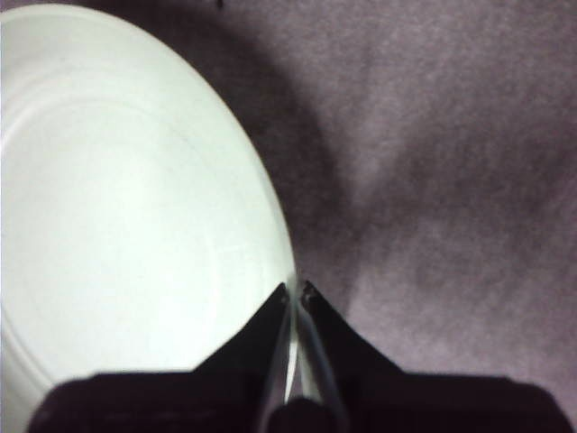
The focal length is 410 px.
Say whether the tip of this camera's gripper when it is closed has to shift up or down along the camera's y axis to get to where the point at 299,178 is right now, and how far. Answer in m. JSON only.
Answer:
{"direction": "up", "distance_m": 0.039}

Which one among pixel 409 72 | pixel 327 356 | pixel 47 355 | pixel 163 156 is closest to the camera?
pixel 327 356

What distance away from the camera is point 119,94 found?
155mm

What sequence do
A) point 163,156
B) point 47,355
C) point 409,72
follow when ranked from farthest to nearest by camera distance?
point 47,355
point 163,156
point 409,72

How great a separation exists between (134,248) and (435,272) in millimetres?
120

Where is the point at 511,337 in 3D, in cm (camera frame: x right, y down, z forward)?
(7.1, 4.0, 13.4)

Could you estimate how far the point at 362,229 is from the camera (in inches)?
5.63

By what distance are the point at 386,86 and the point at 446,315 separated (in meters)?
0.08

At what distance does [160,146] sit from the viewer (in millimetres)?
157

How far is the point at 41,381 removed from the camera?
195mm

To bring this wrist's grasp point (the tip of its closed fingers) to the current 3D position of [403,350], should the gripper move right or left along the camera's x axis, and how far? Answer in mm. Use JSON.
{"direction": "right", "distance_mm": 39}

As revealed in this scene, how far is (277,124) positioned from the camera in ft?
0.48

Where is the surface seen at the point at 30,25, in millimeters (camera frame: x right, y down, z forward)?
(-97, -69, 148)

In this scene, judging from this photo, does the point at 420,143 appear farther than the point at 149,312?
No

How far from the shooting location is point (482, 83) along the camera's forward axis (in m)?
0.12

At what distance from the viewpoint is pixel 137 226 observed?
0.552 feet

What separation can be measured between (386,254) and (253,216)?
4.9 centimetres

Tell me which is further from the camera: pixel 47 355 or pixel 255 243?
pixel 47 355

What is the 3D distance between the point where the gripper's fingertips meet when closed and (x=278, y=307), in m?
0.02

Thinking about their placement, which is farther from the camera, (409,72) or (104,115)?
(104,115)

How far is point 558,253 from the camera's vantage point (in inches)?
4.94

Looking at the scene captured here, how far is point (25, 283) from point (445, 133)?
19.5 cm

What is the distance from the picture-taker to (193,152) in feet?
0.50

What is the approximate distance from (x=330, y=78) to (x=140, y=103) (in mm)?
72

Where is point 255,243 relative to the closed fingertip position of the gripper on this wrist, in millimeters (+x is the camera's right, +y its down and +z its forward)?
(-15, -16, 17)

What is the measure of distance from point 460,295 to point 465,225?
0.078ft

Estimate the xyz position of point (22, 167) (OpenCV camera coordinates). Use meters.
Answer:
(-0.119, -0.021, 0.179)
